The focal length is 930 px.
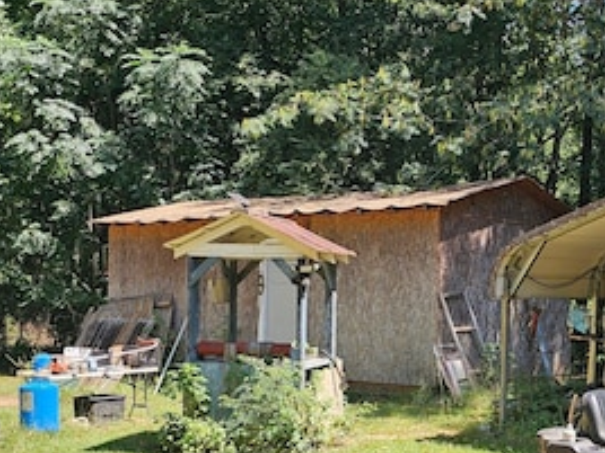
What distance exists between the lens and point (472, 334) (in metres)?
13.3

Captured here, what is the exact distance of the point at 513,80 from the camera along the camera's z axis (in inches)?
716

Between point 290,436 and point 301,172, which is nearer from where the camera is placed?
point 290,436

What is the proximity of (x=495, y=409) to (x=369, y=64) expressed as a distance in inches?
417

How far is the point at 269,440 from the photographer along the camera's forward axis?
28.3 ft

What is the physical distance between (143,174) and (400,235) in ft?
24.1

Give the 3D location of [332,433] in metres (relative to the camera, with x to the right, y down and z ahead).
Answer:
(0.32, 2.17, 9.54)

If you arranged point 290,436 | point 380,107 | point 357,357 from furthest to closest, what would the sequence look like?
1. point 380,107
2. point 357,357
3. point 290,436

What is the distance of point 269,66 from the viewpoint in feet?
69.5

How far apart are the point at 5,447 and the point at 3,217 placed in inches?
379

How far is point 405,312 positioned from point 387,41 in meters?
8.34

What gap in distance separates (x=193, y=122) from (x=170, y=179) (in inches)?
49.1

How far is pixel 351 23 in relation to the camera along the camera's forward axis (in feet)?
66.6

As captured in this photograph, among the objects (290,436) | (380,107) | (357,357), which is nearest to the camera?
(290,436)

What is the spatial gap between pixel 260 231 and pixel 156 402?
4.27m

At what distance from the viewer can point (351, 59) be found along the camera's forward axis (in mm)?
18997

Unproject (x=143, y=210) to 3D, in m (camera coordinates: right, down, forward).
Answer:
(-2.95, -0.26, 18.19)

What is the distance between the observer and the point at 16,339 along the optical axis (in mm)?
19761

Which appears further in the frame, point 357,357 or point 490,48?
point 490,48

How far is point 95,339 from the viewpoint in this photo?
16394 mm

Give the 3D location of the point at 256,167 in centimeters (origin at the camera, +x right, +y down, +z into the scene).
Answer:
(-88, -114, 1896)

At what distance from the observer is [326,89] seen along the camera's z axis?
18.4 meters

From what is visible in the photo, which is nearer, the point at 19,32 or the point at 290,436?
the point at 290,436
